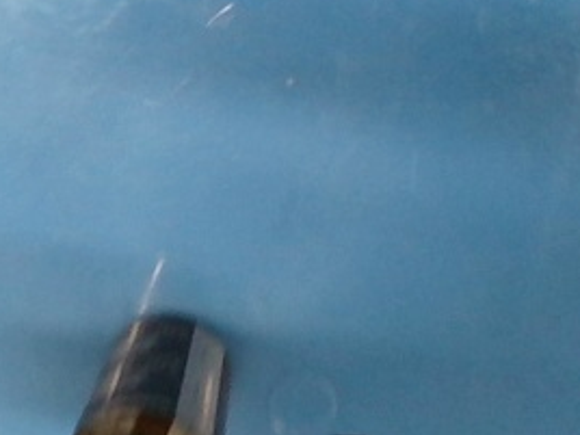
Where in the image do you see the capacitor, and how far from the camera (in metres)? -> (x=143, y=431), 0.15 m
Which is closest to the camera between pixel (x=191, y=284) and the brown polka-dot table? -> no brown polka-dot table visible
